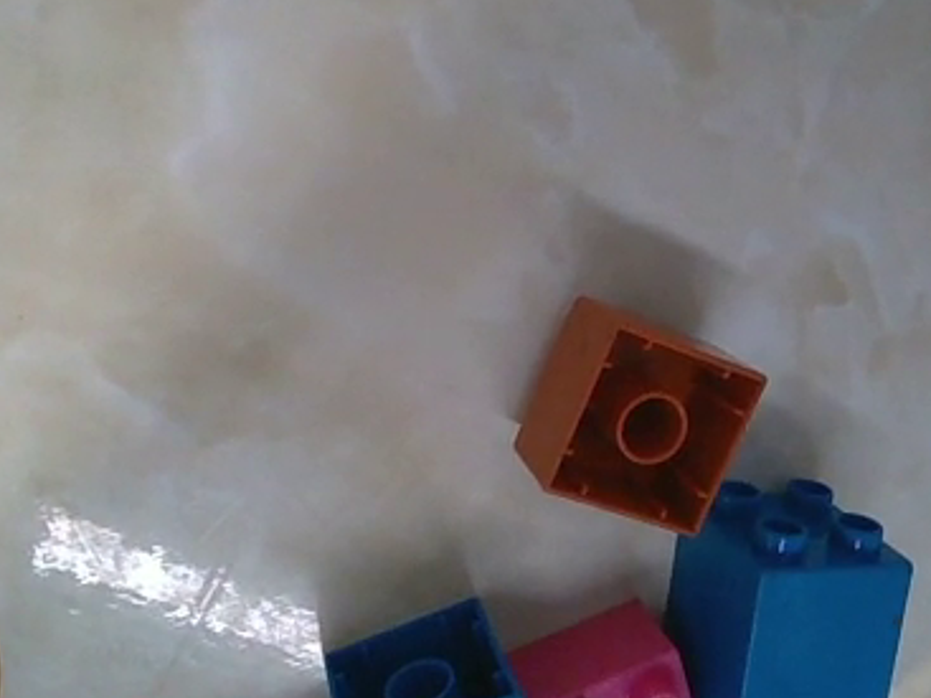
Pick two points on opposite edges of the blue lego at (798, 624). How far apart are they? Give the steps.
Real span ≈ 4.4 cm
Edges: (667, 602), (899, 641)
Span in pixels = √((899 - 667)² + (641 - 602)²) = 235 px
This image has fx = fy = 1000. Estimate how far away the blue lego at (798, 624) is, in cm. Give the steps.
Depth = focal length · real span / span in pixels = 1000 · 4.4 / 235 = 18.7 cm
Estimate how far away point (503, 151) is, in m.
0.177
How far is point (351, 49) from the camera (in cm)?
16.7
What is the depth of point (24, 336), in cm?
16.4
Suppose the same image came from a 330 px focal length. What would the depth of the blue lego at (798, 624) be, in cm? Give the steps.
Depth = focal length · real span / span in pixels = 330 · 4.4 / 235 = 6.2 cm
